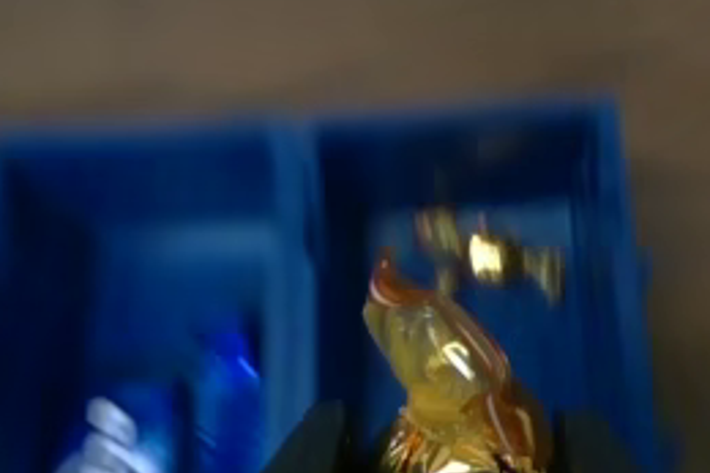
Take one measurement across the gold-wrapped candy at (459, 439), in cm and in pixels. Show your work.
Real size ~ 1.5 cm
Endpoints: (386, 438), (550, 442)
Size in the image = sqrt((550 - 386)**2 + (442 - 438)**2) = 164 px
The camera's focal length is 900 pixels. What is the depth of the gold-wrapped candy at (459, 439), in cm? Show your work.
Distance from the camera = focal length * real size / size in the image = 900 * 1.5 / 164 = 8.2 cm
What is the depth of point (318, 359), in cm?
24.6
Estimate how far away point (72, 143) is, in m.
0.269
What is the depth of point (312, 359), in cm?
24.3
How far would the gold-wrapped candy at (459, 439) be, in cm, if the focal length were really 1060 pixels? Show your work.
Distance from the camera = focal length * real size / size in the image = 1060 * 1.5 / 164 = 9.7 cm
